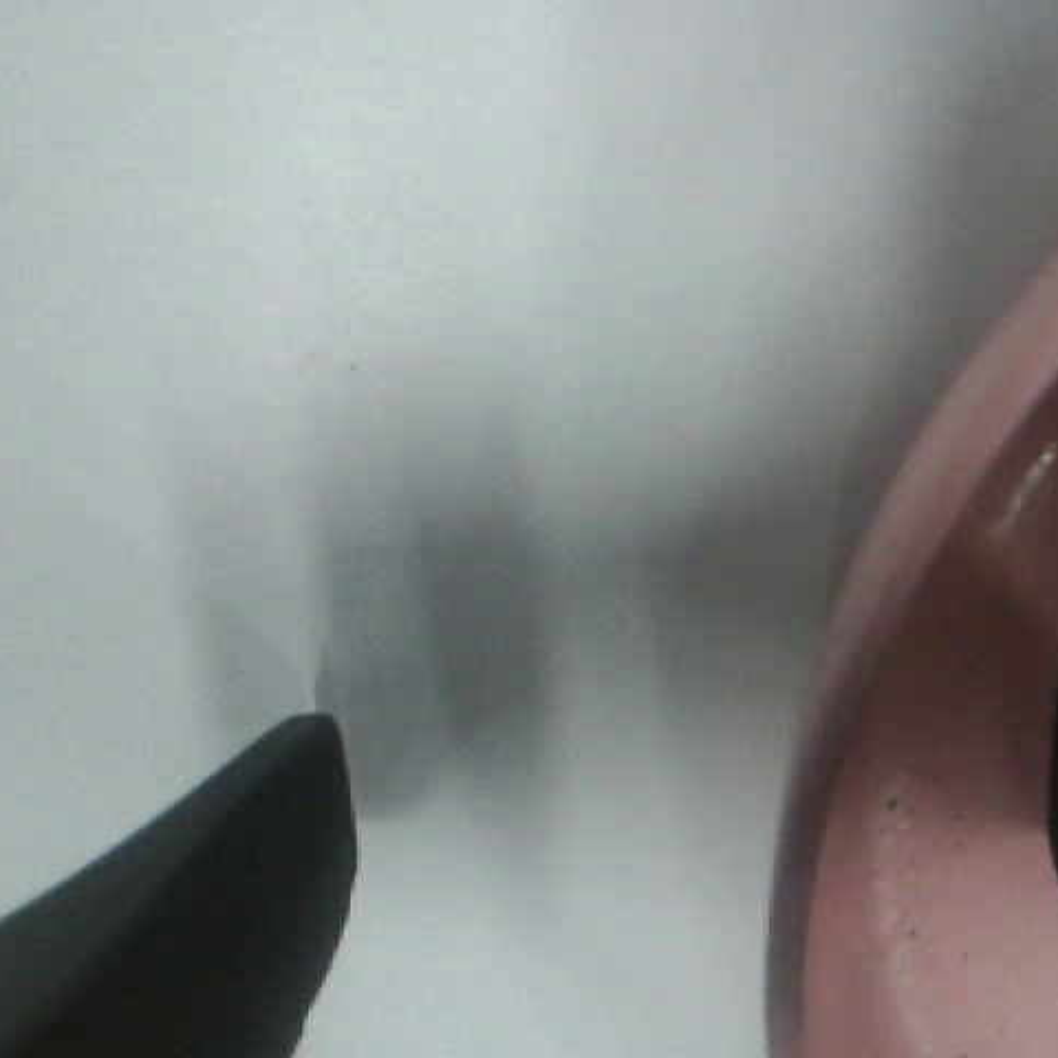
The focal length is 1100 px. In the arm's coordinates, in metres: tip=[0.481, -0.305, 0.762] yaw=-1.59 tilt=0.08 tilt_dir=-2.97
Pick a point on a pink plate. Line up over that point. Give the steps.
Pink plate: at (865, 620)
Where the gripper would land: (686, 740)
Offset right in the picture ≈ 0.018 m
Offset up in the picture ≈ 0.020 m
Picture right, in the arm's axes = (cos(yaw), sin(yaw)) = (cos(-1.59), sin(-1.59)) = (-0.019, -1.000)
Picture up, in the arm's axes = (-sin(yaw), cos(yaw)) = (1.000, -0.019)
Move = offset right × picture right + offset up × picture up = 0.018 × (-0.019, -1.000) + 0.020 × (1.000, -0.019) = (0.020, -0.018) m
New position = tip + move = (0.481, -0.305) + (0.020, -0.018) = (0.501, -0.323) m
Length of the move = √(0.020² + (-0.018)²) = 0.027 m
Lined up before moving (within 0.02 m)? 0.027 ≥ 0.02, so no
